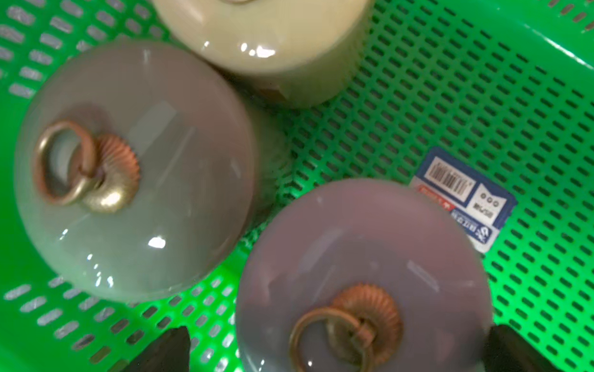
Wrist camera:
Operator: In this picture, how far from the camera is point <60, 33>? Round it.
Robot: 15 centimetres
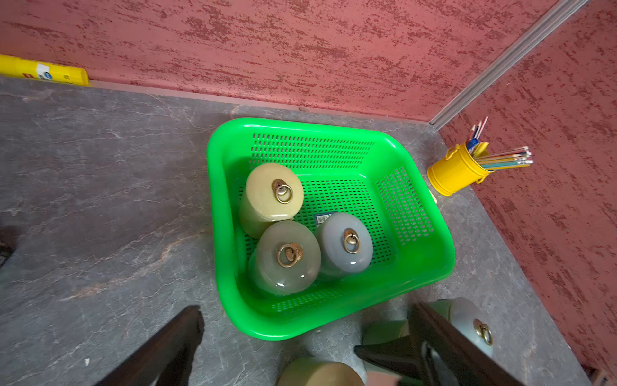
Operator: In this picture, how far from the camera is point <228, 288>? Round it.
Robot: 21 centimetres
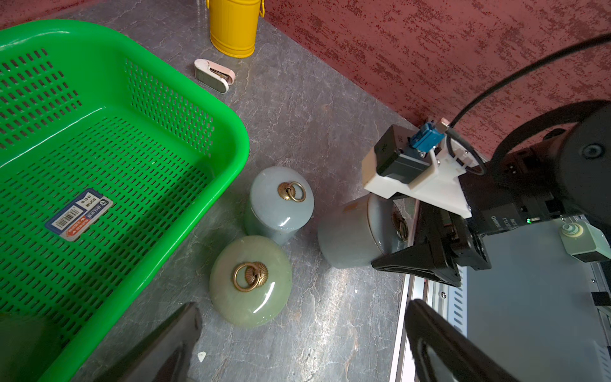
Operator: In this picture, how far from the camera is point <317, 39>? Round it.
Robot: 59 centimetres
